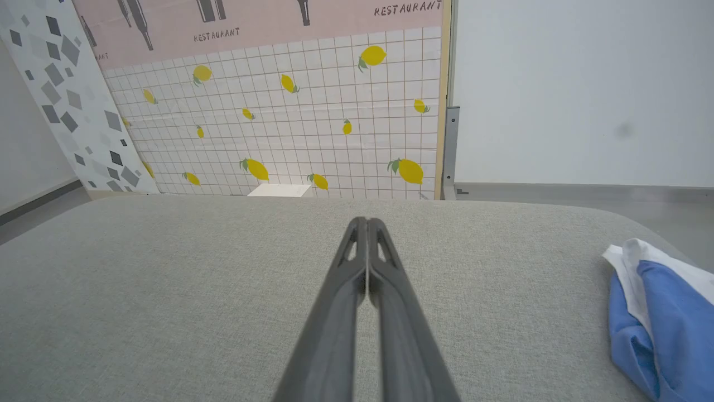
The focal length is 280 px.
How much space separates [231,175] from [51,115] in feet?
3.16

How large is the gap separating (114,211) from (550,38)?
117.2cm

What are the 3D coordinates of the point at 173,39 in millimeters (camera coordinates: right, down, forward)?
(-617, -540, 901)

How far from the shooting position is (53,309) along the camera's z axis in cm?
29.3

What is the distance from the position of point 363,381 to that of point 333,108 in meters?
0.81

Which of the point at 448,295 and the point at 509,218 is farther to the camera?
the point at 509,218

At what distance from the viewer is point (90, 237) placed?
43.2cm

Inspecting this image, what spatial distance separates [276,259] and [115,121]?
4.237 ft

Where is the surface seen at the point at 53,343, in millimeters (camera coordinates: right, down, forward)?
(-298, 141, 252)

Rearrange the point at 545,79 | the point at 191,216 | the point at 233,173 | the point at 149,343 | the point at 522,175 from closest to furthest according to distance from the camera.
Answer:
the point at 149,343, the point at 191,216, the point at 545,79, the point at 522,175, the point at 233,173

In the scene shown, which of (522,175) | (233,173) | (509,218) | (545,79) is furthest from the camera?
(233,173)

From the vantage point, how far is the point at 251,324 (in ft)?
0.83

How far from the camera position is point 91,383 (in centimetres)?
21.7

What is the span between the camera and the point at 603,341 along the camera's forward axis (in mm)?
209

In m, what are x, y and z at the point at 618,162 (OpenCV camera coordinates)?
(0.876, -0.128, 0.892)

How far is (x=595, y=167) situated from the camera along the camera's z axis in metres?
0.92

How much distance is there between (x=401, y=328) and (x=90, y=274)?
1.491 ft

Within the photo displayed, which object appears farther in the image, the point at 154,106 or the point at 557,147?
the point at 154,106

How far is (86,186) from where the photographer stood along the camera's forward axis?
4.650ft

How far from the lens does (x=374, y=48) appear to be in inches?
30.52

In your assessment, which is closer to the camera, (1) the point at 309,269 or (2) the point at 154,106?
(1) the point at 309,269

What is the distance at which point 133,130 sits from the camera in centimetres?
113.7

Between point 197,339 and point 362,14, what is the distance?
2.693 feet
